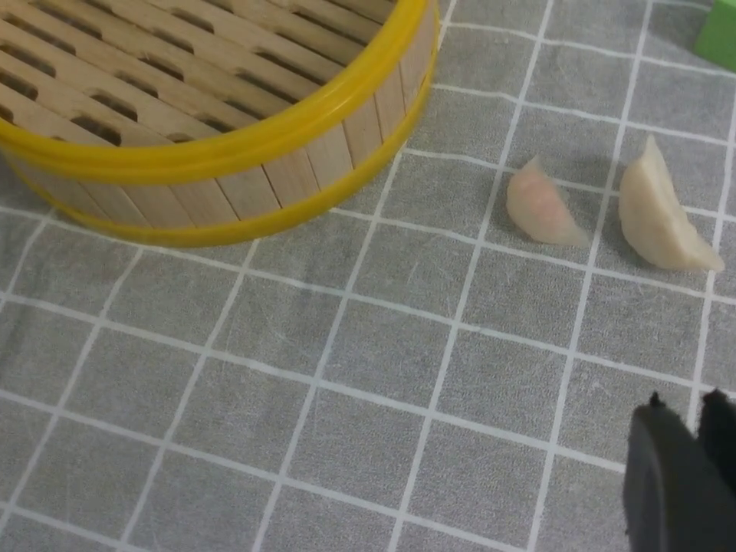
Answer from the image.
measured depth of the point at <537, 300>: 29 centimeters.
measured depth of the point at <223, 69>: 33 centimeters.
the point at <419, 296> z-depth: 30 centimeters.
